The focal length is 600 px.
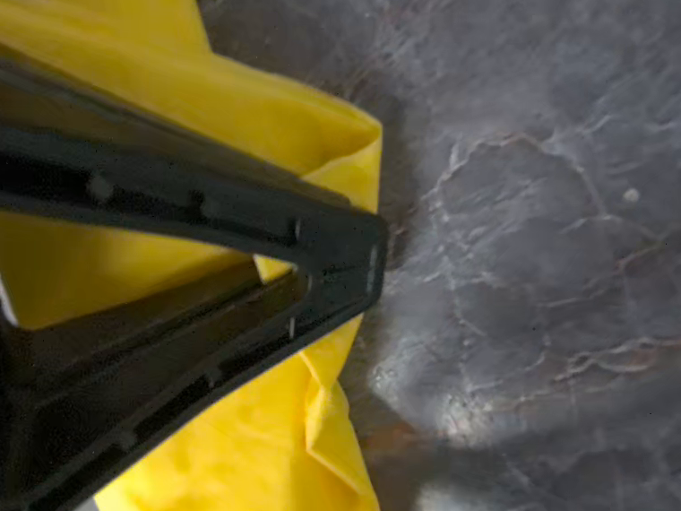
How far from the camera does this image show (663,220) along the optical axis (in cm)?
8.9

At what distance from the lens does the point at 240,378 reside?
9.5 centimetres

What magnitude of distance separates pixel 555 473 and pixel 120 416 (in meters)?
0.072

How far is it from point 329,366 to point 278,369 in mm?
13

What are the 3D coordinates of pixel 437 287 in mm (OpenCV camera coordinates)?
(17, 6, 106)

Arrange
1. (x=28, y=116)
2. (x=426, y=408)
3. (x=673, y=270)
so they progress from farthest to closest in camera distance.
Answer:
(x=426, y=408)
(x=673, y=270)
(x=28, y=116)

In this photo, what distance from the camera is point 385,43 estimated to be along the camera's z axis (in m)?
0.103

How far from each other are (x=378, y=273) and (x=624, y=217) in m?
0.039

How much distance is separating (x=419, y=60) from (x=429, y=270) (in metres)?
0.033

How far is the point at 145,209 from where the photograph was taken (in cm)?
7.9

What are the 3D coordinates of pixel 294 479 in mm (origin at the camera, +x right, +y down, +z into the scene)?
(-9, 42, 117)

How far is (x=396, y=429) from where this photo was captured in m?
0.114

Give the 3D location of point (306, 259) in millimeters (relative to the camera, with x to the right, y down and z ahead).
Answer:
(-6, 1, 95)

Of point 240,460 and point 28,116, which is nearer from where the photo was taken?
point 28,116

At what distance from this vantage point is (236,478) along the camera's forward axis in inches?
4.77

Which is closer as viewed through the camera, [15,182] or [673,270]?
[15,182]

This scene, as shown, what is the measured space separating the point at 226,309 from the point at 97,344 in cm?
2.2

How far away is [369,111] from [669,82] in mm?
46

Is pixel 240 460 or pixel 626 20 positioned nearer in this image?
pixel 626 20

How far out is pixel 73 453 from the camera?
0.081 m

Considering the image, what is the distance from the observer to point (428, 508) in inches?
4.49

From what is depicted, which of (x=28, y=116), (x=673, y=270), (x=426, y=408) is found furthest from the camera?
(x=426, y=408)

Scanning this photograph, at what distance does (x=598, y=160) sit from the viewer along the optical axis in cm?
9.2
